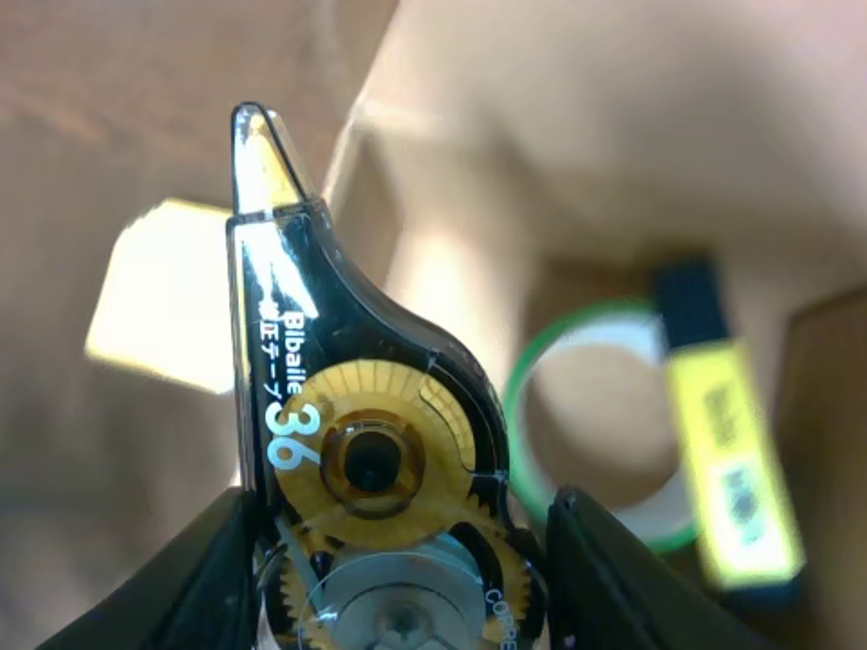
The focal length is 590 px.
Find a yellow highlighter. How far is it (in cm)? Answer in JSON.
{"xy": [750, 538], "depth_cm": 18.3}
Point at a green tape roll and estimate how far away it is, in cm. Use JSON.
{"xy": [629, 315], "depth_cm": 22.6}
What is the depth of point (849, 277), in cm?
20.4
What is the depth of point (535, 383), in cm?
26.7
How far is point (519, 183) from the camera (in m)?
0.207
